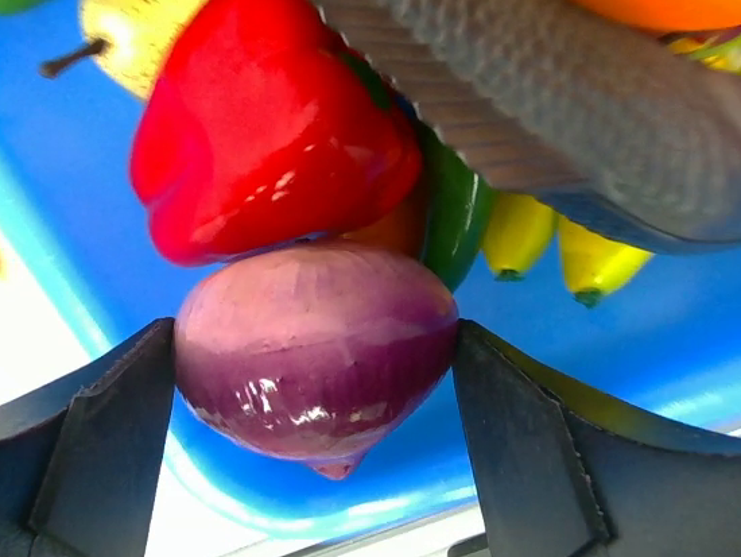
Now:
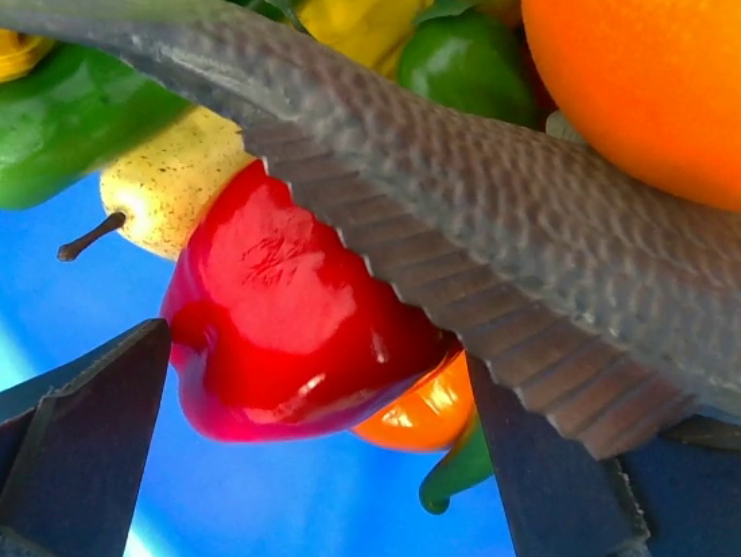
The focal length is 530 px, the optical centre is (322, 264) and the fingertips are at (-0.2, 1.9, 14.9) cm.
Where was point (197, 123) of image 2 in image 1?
out of view
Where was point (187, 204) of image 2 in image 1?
[168, 37]
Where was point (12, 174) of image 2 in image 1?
out of view
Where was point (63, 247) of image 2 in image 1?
[45, 63]
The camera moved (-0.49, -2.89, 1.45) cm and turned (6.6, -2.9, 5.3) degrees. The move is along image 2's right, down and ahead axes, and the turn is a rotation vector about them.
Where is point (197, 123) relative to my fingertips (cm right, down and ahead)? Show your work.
Match in image 1: out of view, so can't triangulate
Depth by eye ~ 15.7 cm
Right of the camera = (x - centre x) * depth / focal length = (197 - 322) * 15.7 / 530 = -3.7 cm
Down from the camera = (y - centre y) * depth / focal length = (123 - 264) * 15.7 / 530 = -4.2 cm
Offset = (right, down, depth) - fingertips = (-3.7, -4.2, 15.7) - (-0.2, 1.9, 14.9) = (-3.5, -6.1, 0.8) cm
If I closed now, would that point be between the fingertips? no
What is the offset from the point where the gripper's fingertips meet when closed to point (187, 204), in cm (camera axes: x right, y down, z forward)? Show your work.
Match in image 1: (168, 37)
Lens distortion: small
Corrected for the turn = (168, 37) rotated by (-6.6, 2.9, -5.3) degrees = (186, 122)
Disparity in y = 122 - 204 = -82 px
Pixels from centre = 122 - 264 = -142 px
Depth = (focal length * move down - pixels from centre * move ahead) / disparity = (530 * (-2.89) - (-142) * 1.45) / (-82) = (-1531.7 - (-205.9)) / (-82) = -1325.8 / (-82) = 16.2 cm
Right of the camera = (x - centre x) * depth / focal length = (187 - 322) * 16.2 / 530 = -4.1 cm
Down from the camera = (y - centre y) * depth / focal length = (204 - 264) * 16.2 / 530 = -1.8 cm
Offset = (right, down, depth) - fingertips = (-4.1, -1.8, 16.2) - (-0.2, 1.9, 14.9) = (-3.9, -3.7, 1.3) cm
If I closed now, would that point be between the fingertips? no
